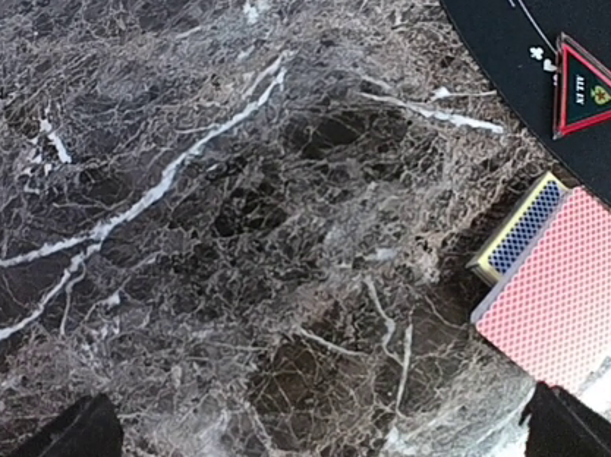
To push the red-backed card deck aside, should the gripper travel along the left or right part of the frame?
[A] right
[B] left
A
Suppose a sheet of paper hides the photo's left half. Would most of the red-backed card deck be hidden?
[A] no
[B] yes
A
